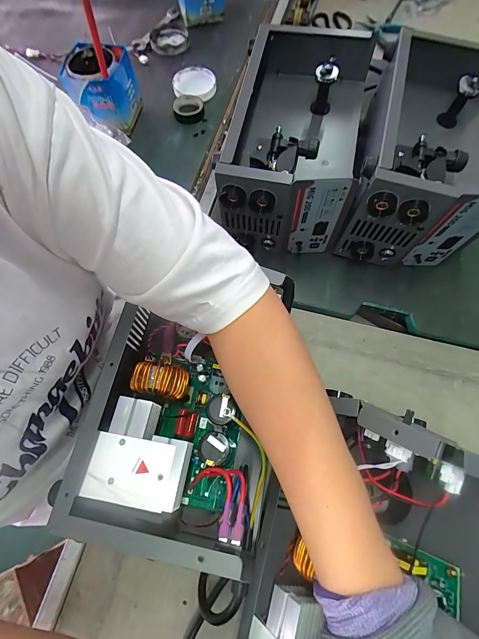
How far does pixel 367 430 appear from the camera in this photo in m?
0.263

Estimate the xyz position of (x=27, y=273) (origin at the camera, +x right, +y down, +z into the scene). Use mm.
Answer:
(-144, -31, 221)

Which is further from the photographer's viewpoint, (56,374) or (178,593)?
(178,593)

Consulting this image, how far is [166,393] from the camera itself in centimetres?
32.4

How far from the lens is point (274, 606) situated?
0.273 metres

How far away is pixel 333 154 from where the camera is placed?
555 millimetres

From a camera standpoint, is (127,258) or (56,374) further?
(56,374)

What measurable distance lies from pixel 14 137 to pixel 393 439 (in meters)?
0.307

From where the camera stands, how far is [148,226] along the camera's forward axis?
8.75 inches

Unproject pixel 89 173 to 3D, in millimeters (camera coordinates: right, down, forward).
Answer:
(-93, -91, 200)

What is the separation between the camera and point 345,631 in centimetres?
18.6

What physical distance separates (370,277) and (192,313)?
1.102ft

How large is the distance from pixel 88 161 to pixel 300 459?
0.236 metres

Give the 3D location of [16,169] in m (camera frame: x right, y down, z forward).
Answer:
(-0.124, -0.083, 0.180)

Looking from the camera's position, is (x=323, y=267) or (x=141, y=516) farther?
(x=323, y=267)

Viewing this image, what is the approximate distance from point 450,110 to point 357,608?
602 millimetres

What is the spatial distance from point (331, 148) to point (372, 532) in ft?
1.785

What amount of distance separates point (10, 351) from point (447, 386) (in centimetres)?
49.8

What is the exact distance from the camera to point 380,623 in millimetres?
180

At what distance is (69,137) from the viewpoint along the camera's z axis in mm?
196

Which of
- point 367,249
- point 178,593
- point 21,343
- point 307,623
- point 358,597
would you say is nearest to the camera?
point 358,597

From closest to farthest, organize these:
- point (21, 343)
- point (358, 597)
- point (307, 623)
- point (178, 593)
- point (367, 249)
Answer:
point (358, 597)
point (21, 343)
point (307, 623)
point (178, 593)
point (367, 249)

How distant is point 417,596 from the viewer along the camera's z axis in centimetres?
19.3
